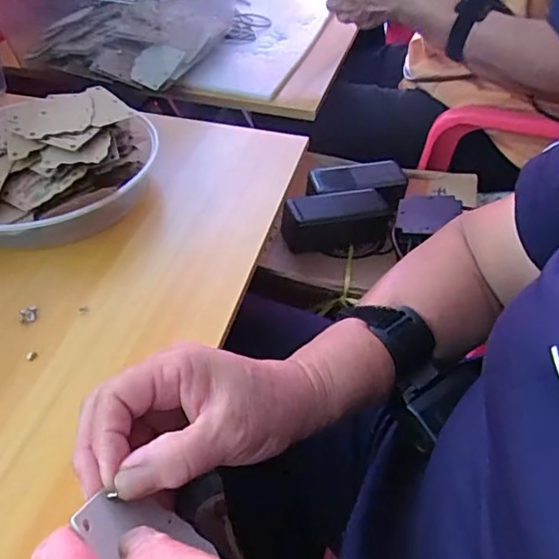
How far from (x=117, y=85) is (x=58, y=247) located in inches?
14.10

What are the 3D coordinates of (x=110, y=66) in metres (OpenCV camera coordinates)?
(-0.244, -0.307, 0.730)

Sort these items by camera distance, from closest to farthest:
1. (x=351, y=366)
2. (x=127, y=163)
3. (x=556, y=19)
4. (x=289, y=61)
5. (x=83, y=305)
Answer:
(x=351, y=366), (x=83, y=305), (x=127, y=163), (x=556, y=19), (x=289, y=61)

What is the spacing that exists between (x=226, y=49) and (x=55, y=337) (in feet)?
2.017

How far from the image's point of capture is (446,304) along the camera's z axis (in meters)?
0.366

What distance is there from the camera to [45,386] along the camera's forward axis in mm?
361

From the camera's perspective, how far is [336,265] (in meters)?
0.652

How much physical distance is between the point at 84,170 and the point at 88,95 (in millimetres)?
103

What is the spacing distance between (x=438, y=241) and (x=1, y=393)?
0.335 metres

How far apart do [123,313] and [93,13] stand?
0.597m

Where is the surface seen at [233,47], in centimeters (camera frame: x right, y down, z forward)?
(-7.7, -38.7, 85.3)

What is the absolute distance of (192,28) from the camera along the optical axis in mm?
806

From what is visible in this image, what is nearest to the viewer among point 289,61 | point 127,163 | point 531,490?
point 531,490

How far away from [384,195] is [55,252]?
1.382 feet

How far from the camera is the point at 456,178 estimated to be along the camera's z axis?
2.551ft

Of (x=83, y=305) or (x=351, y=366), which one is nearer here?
(x=351, y=366)

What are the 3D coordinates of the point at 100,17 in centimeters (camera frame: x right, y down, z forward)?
(-27.7, -40.6, 77.9)

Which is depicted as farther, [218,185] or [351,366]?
[218,185]

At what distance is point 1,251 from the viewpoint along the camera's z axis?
44.7 cm

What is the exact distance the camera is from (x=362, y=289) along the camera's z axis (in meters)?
0.618

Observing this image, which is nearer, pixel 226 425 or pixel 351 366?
pixel 226 425

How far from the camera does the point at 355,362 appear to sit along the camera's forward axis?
318 mm

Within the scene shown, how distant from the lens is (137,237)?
1.562 ft
